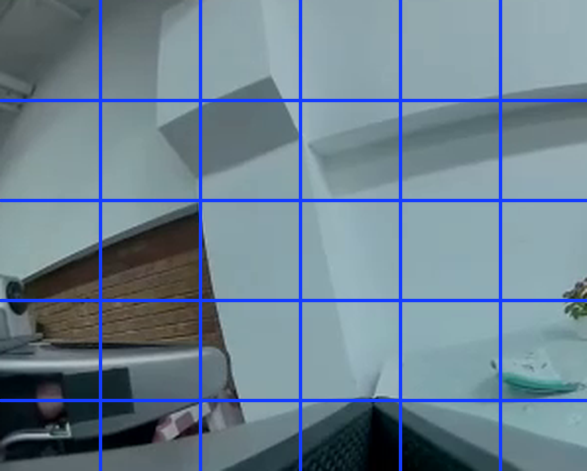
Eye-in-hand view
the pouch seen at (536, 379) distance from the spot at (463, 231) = 556 millimeters
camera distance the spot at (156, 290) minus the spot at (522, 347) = 768 millimeters
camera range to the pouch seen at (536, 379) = 379 millimeters
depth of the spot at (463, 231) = 845 millimeters
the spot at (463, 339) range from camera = 822 millimeters
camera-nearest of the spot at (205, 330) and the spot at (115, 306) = the spot at (205, 330)
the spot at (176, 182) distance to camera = 1159 millimeters
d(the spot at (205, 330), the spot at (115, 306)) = 622 millimeters
